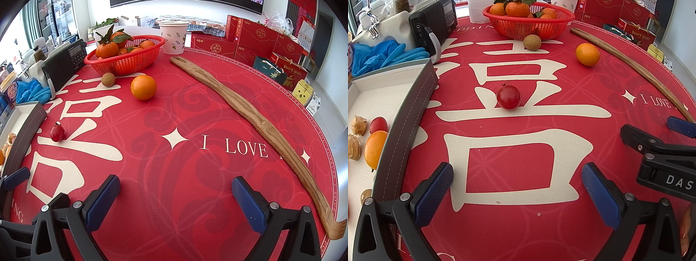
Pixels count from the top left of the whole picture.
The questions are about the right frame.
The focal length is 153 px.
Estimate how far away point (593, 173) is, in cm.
9.0
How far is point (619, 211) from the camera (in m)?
0.05
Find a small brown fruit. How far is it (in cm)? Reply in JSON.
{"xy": [532, 42], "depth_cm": 20.4}
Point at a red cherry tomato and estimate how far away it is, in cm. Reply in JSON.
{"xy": [508, 97], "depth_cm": 13.5}
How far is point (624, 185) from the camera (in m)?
0.10
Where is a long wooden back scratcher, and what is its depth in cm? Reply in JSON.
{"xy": [643, 71], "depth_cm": 19.5}
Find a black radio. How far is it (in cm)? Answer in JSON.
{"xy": [434, 23], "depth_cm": 19.5}
